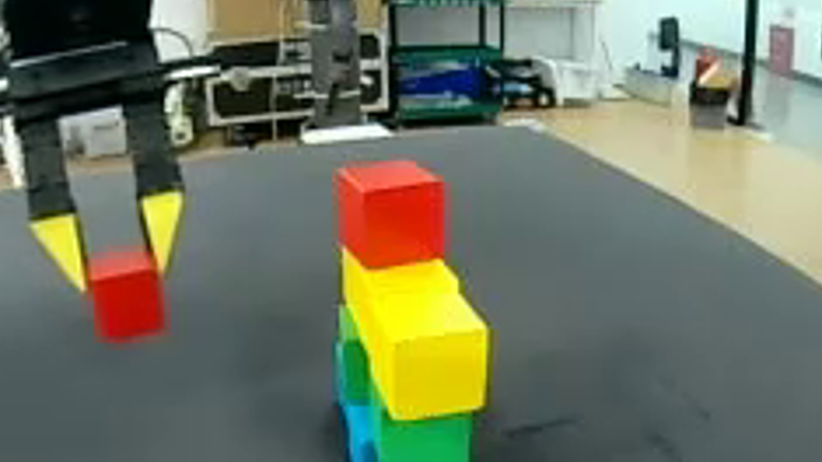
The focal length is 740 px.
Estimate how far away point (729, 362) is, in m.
0.365
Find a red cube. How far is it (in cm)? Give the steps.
Position in the image: (124, 299)
Edge pixels: (125, 250), (125, 341)
Size in pixels = 341 - 250 = 91 px
True size ~ 4.0 cm
Distance = focal length * true size / size in pixels = 740 * 4.0 / 91 = 32.5 cm
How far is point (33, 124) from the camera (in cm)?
31.1
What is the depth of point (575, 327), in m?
0.404
